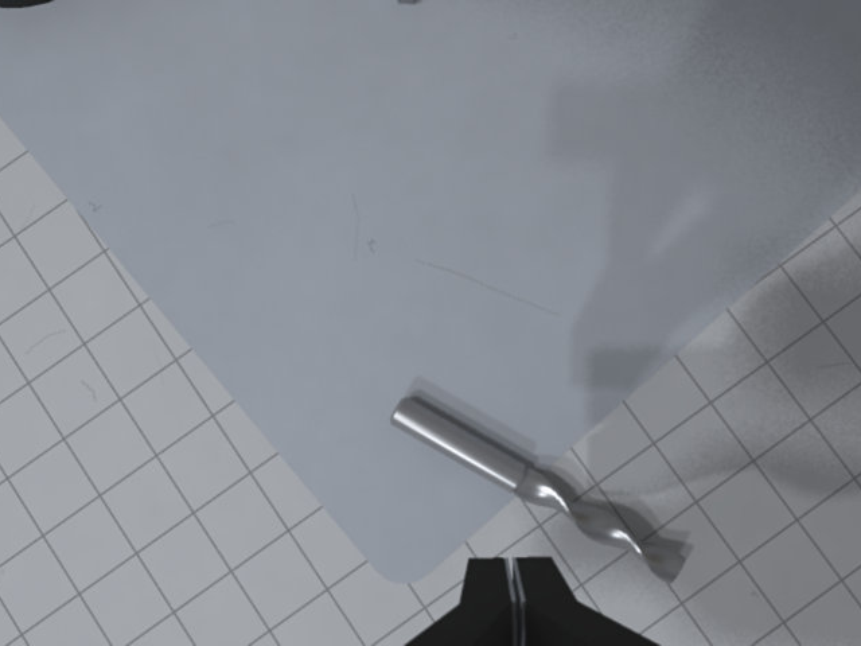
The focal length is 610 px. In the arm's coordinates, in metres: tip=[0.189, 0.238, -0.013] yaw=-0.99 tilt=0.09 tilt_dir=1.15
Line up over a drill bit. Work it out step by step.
Drill bit: pixel (529, 485)
Going straight down, the gripper lands at: (506, 528)
Gap right in the image ~ 0.008 m
Gap up in the image ~ 0.015 m
Image right, in the arm's axes = (cos(yaw), sin(yaw)) = (cos(-0.99), sin(-0.99)) = (0.549, -0.836)
Image up, in the arm's axes = (-sin(yaw), cos(yaw)) = (0.836, 0.549)
Move = gap right * image right + gap up * image up = 0.008 * (0.549, -0.836) + 0.015 * (0.836, 0.549) = (0.017, 0.002) m
New position = tip + move = (0.189, 0.238) + (0.017, 0.002) = (0.206, 0.240) m
Length of the move = sqrt(0.017**2 + 0.002**2) = 0.017 m
Lined up already (within 0.02 m)? 0.017 < 0.02, so yes
